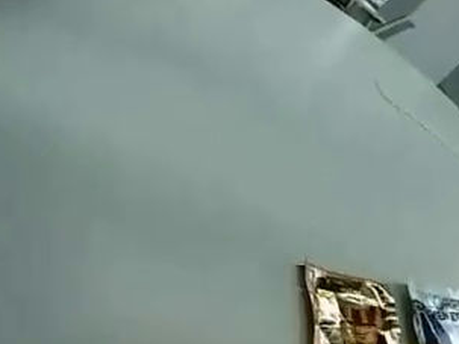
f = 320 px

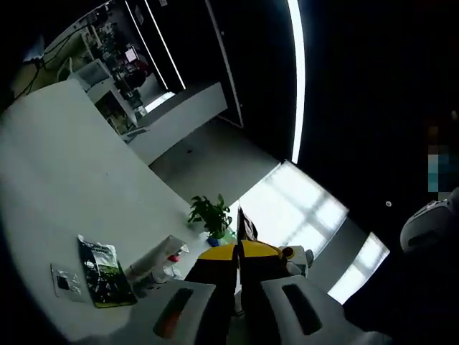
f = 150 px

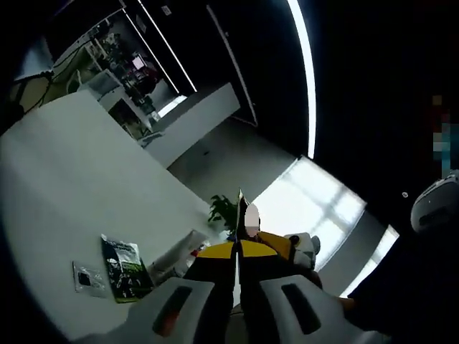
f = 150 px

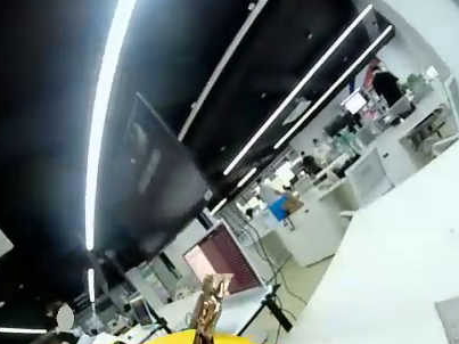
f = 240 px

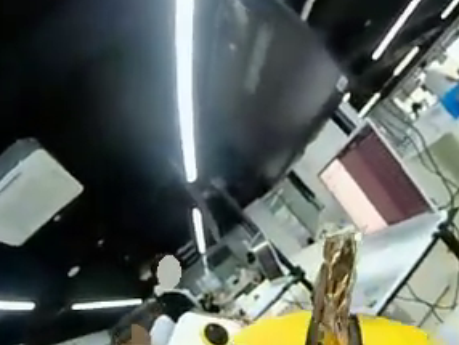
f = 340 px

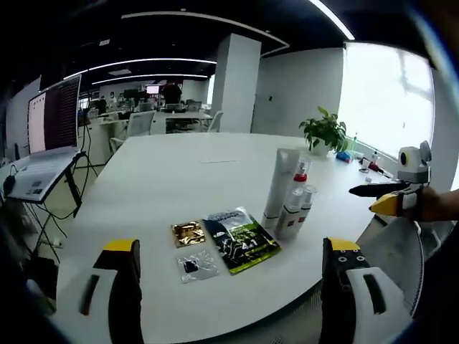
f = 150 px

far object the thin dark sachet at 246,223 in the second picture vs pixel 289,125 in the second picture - pixel 289,125 in the second picture
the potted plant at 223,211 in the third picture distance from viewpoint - 1166 mm
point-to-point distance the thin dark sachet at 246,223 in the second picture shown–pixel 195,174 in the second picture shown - 3206 mm
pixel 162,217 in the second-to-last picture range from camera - 5348 mm
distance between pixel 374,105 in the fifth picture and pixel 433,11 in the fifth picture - 1847 mm
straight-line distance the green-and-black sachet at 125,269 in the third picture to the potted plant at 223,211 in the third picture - 968 mm
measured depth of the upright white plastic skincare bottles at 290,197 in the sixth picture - 265 mm
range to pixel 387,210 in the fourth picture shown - 834 mm
